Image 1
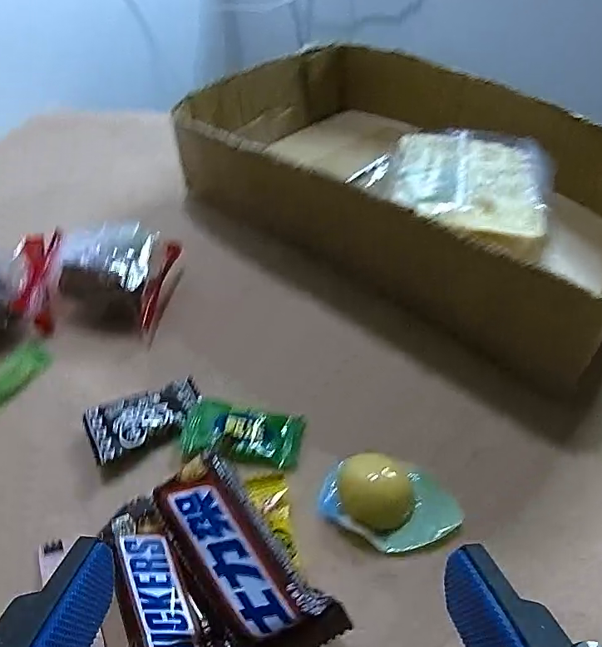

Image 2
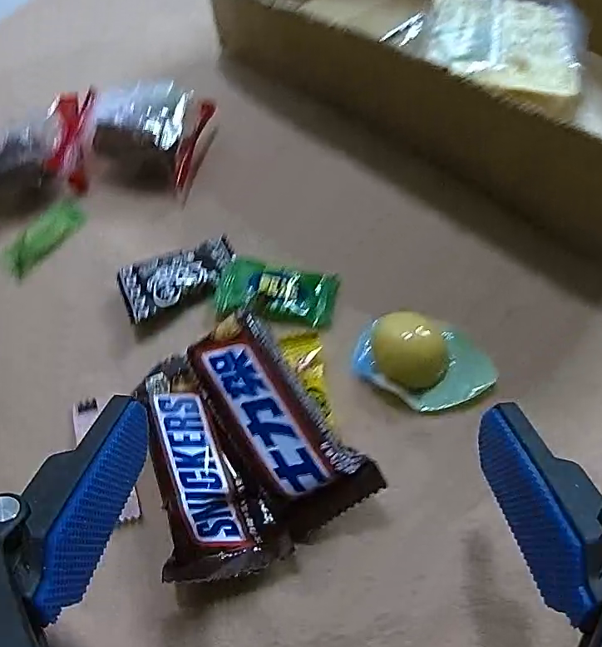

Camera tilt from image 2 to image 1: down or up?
up
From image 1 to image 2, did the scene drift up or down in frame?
up
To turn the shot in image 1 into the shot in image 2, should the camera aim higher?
no
